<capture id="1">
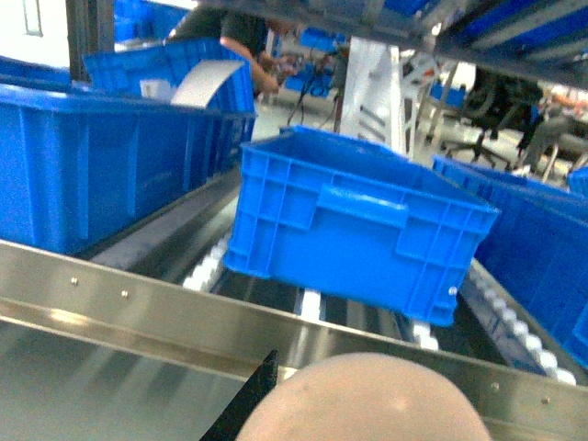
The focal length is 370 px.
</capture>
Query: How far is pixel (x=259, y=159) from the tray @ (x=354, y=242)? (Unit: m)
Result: 0.154 m
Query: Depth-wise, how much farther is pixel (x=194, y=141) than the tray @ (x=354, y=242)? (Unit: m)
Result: 0.231 m
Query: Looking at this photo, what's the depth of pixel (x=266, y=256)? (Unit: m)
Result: 0.481 m
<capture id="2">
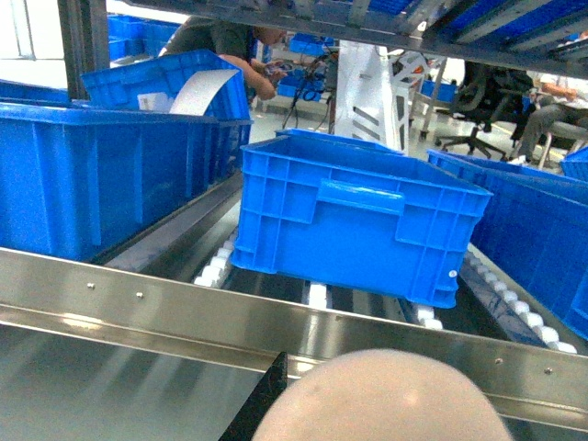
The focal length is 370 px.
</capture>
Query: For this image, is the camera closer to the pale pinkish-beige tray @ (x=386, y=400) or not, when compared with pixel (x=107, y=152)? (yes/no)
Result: yes
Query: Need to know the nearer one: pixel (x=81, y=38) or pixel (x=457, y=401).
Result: pixel (x=457, y=401)
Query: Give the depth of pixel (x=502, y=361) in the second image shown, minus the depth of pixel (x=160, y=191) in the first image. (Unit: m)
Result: -0.168 m
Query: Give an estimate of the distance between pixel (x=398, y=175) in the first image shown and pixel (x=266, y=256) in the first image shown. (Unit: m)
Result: 0.439 m
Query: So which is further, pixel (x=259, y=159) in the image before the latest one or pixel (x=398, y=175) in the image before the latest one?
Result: pixel (x=398, y=175) in the image before the latest one
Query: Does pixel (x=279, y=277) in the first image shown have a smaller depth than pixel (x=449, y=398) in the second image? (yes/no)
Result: no
